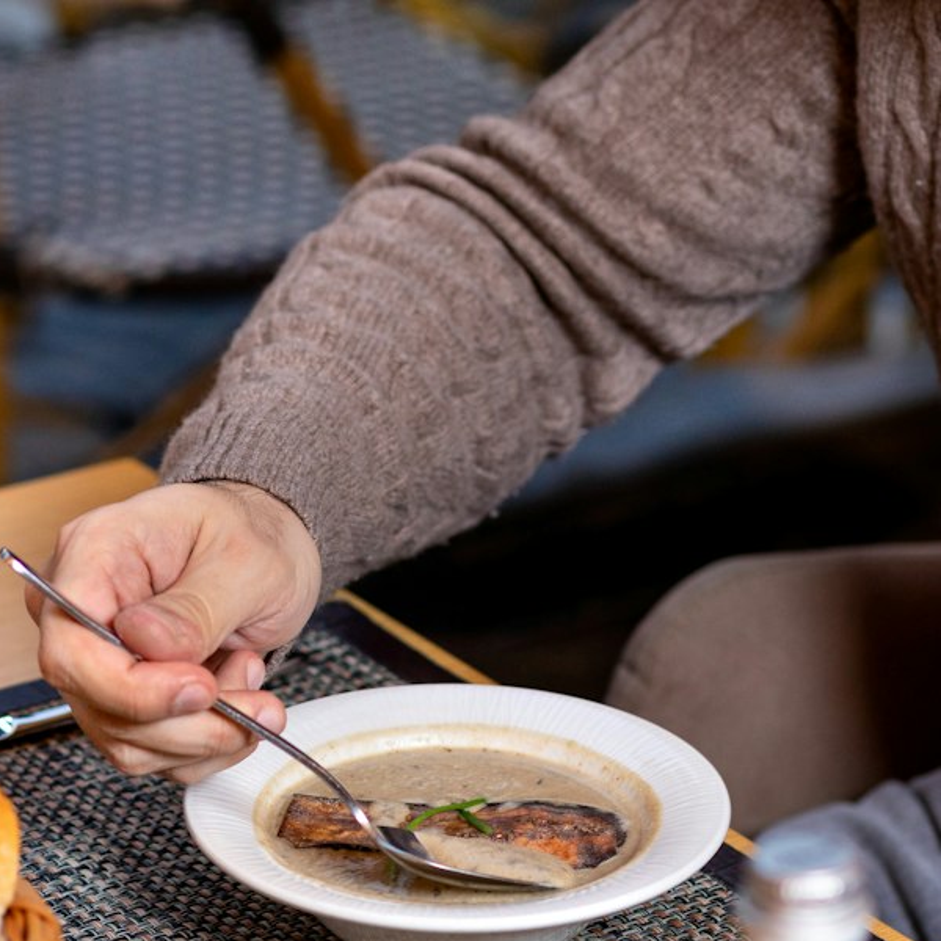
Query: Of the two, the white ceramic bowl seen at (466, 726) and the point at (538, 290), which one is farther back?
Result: the point at (538, 290)
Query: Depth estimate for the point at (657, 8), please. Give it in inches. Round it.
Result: 72 in
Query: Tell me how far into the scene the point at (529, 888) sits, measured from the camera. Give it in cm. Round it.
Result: 138 cm
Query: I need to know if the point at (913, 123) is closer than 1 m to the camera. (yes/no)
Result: no
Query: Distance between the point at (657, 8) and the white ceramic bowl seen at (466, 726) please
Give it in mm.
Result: 479 mm
